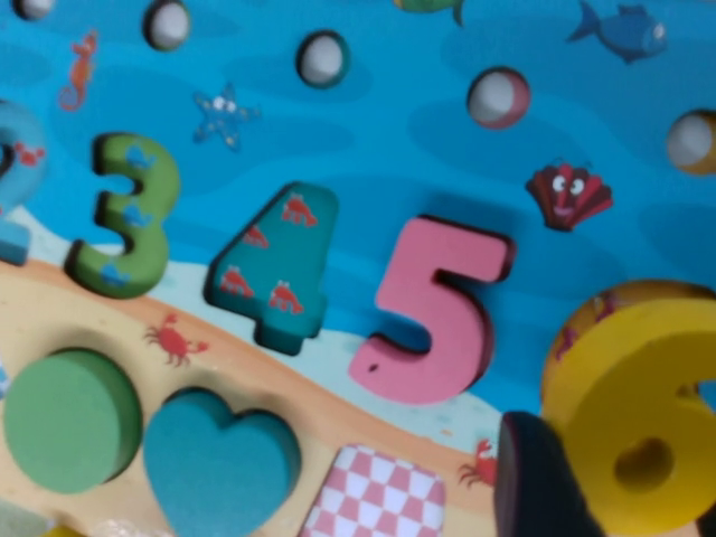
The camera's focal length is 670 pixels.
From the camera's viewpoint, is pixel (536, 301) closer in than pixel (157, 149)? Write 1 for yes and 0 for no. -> 1
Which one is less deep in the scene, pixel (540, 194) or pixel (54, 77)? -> Should be pixel (540, 194).
